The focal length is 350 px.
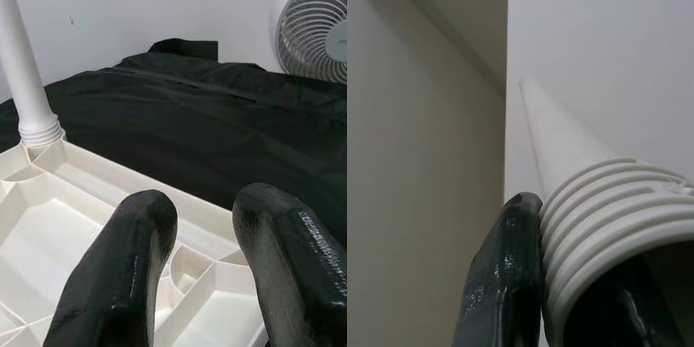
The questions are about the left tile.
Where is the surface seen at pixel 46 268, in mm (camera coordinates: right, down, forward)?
(-105, 78, 285)

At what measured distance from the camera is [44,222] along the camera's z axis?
32.8 centimetres

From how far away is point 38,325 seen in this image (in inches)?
8.85

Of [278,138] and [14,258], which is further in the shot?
[278,138]

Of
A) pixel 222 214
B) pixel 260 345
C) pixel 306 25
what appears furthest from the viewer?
pixel 306 25

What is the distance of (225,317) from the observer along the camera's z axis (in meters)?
0.225

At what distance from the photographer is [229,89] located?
22.29 inches

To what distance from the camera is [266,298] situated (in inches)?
3.05

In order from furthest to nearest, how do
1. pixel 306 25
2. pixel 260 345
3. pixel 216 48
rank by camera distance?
pixel 216 48 → pixel 306 25 → pixel 260 345

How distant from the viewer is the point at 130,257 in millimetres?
65

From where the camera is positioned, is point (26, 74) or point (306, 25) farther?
point (306, 25)

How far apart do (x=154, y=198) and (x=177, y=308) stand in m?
0.148

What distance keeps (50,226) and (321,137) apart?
331 millimetres

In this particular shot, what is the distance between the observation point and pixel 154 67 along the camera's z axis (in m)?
0.708

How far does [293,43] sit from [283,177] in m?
0.359

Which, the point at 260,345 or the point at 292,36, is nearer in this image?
the point at 260,345

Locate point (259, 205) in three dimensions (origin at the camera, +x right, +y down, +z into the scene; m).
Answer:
(0.021, 0.008, 0.085)

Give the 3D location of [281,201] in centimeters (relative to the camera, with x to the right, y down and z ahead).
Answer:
(2.5, 0.6, 8.1)

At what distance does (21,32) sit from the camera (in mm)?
353

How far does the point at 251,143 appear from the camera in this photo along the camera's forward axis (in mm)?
422

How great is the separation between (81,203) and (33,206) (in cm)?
5.4

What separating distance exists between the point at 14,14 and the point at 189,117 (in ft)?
0.802
